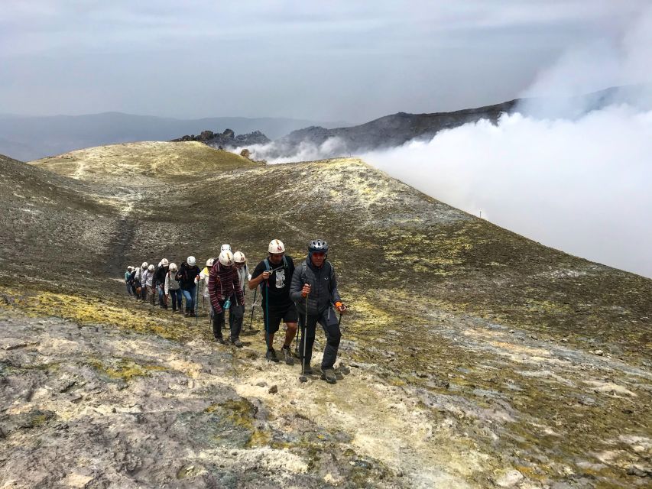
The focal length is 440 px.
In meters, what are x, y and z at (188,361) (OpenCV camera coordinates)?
(-2.96, 2.50, 9.50)

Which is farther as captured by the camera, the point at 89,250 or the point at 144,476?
the point at 89,250

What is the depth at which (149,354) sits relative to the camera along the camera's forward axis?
9.41 meters

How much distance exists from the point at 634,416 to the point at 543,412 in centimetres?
205

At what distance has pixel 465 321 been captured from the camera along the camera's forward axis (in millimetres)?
17683

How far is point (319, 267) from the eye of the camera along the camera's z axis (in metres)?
9.59

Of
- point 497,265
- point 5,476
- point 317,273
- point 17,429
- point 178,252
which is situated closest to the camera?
point 5,476

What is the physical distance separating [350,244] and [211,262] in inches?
586

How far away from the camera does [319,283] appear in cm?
954

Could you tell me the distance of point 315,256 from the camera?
9.33 metres

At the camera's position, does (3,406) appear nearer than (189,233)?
Yes

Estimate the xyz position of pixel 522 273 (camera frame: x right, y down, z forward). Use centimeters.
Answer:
(1024, 153, 2304)

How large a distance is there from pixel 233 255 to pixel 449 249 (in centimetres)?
1762

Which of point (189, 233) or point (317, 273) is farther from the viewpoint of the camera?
point (189, 233)

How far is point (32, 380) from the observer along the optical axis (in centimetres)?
709

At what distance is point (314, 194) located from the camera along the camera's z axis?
129ft

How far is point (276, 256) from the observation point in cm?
1050

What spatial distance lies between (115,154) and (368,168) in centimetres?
4930

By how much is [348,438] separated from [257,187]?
38884 millimetres

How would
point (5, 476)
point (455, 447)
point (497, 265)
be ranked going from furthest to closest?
point (497, 265), point (455, 447), point (5, 476)

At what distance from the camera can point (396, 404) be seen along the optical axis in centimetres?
855

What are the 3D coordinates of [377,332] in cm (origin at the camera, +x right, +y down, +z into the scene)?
(182, 310, 1552)

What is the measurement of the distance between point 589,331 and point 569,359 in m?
3.83
